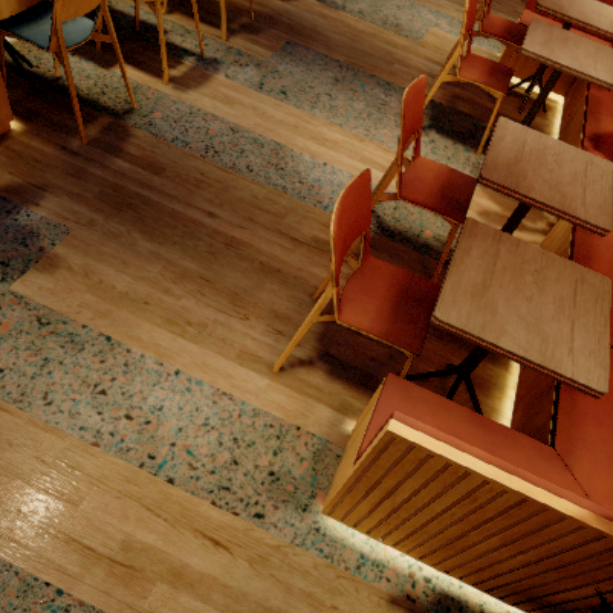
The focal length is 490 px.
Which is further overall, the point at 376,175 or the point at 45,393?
the point at 376,175

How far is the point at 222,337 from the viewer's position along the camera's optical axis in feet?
7.95

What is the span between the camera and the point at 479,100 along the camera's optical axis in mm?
4781

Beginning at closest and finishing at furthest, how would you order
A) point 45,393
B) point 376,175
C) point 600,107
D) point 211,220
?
1. point 45,393
2. point 211,220
3. point 376,175
4. point 600,107

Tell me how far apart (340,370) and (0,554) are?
161 centimetres

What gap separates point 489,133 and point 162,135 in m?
2.69

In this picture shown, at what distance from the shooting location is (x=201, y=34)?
4072 millimetres

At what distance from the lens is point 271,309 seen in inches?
103

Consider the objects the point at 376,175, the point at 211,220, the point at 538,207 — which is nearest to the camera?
the point at 538,207

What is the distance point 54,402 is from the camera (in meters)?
2.00

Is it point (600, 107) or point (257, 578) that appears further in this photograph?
point (600, 107)

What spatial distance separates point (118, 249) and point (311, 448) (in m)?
1.48

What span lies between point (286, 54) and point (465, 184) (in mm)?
2402

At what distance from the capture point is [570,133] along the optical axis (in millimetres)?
4172

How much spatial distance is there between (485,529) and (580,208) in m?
1.61

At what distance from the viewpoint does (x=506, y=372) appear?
2.69 m

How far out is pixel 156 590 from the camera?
161 centimetres

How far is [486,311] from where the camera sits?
1.80 m

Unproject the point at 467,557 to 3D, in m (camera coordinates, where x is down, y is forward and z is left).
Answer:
(0.91, 1.68, -0.58)

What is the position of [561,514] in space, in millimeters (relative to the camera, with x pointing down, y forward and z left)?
(578, 1303, -703)

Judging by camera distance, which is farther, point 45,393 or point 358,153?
point 358,153

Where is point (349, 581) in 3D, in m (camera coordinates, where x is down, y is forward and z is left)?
(1.08, 1.78, -0.17)

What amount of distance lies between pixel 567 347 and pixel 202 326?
159cm
